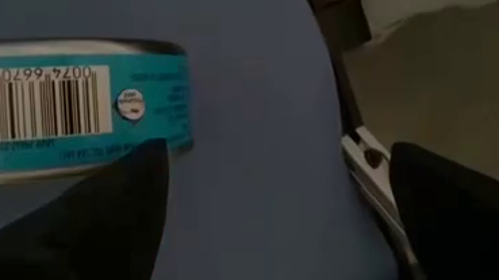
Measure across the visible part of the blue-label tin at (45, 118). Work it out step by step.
Real size ≈ 3.4 cm
Opposite edges: (40, 40), (50, 174)
Apparent size = sqrt((50 - 40)^2 + (174 - 40)^2) = 134 px
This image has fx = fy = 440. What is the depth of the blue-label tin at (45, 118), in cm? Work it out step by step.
Depth = focal length * real size / apparent size = 440 * 3.4 / 134 = 11.2 cm
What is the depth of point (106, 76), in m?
0.117
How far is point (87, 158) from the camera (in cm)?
11.4
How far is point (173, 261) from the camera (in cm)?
21.1
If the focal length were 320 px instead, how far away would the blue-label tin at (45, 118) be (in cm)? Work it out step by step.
Depth = focal length * real size / apparent size = 320 * 3.4 / 134 = 8.1 cm
